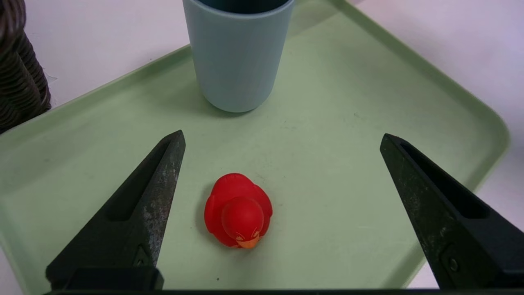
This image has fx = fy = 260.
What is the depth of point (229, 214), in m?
0.158
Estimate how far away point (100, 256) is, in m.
0.064
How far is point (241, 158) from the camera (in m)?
0.219
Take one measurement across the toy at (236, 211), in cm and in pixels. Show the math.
Real size ~ 4.4 cm
Endpoints: (216, 238), (257, 186)
Apparent size = sqrt((257 - 216)**2 + (238 - 186)**2) = 66 px
